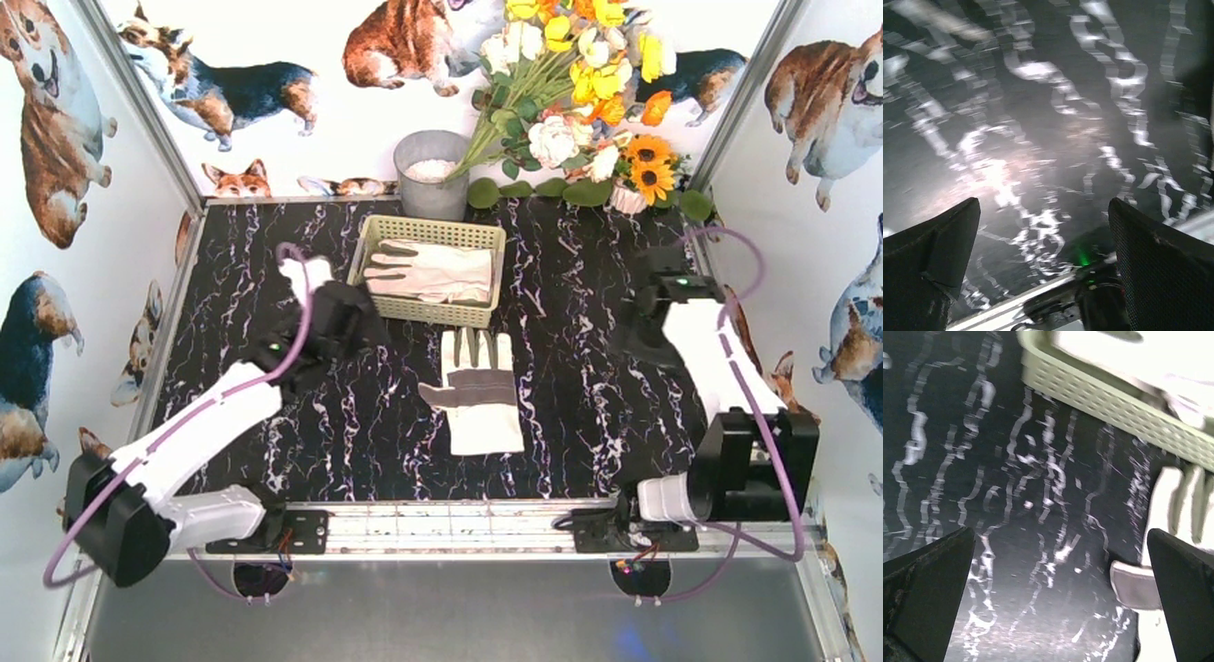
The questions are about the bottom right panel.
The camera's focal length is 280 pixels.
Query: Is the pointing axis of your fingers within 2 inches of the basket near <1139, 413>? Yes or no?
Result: No
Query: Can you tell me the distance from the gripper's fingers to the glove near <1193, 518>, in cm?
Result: Approximately 25 centimeters
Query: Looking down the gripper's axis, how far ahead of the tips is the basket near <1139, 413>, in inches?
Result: Approximately 6 inches
